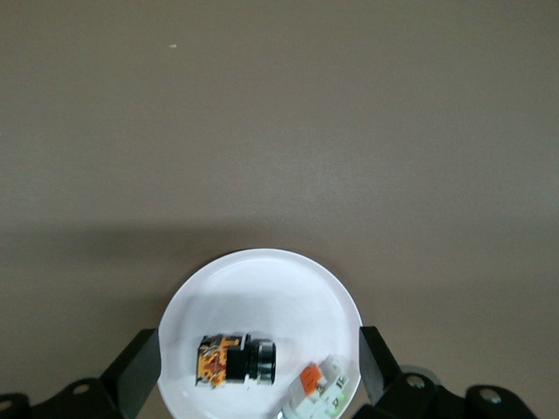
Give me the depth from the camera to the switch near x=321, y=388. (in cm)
Approximately 29.1 centimetres
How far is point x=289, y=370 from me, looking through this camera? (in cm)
Approximately 31.5 centimetres
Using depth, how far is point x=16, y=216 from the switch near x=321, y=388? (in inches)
Approximately 12.0 inches
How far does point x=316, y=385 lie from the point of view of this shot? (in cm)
Approximately 29.0 centimetres
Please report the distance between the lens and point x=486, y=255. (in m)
Approximately 0.338 metres
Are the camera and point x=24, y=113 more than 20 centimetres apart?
Yes
